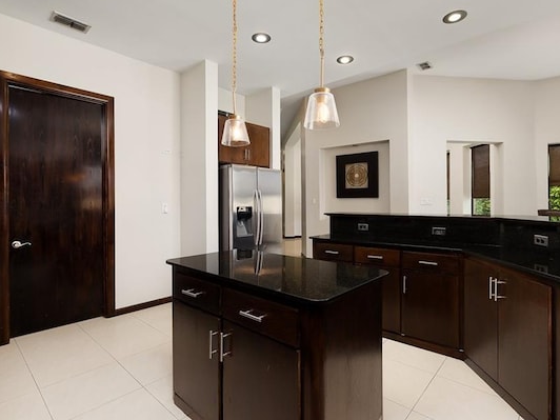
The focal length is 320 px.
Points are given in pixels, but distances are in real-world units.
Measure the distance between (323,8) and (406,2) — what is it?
75 cm

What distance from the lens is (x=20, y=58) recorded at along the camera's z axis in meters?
3.04

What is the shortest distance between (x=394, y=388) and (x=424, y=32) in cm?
345

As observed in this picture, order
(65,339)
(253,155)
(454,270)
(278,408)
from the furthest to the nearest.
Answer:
(253,155) → (65,339) → (454,270) → (278,408)

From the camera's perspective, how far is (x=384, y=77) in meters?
5.31

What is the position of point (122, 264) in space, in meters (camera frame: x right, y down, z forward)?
(-1.85, 0.64, 3.76)

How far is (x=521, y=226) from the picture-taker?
2351mm

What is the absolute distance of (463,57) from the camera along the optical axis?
4.65 metres

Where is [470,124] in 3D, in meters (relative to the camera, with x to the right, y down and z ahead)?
(3.35, -1.50, 5.49)

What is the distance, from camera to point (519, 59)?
4.72 m

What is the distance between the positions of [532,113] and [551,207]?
69.1 inches

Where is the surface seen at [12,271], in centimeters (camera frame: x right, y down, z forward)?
(-256, 58, 308)

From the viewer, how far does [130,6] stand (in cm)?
285

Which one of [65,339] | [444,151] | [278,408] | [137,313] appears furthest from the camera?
[444,151]

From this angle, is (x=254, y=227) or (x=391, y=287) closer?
(x=391, y=287)

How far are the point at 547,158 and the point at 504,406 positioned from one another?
5.40m

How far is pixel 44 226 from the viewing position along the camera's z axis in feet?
10.7

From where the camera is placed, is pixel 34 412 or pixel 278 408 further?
pixel 34 412

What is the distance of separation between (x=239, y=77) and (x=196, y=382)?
12.7 ft

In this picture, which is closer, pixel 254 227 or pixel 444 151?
pixel 254 227

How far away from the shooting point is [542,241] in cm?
215

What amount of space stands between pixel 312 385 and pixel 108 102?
3.65 metres

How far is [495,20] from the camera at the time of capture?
121 inches
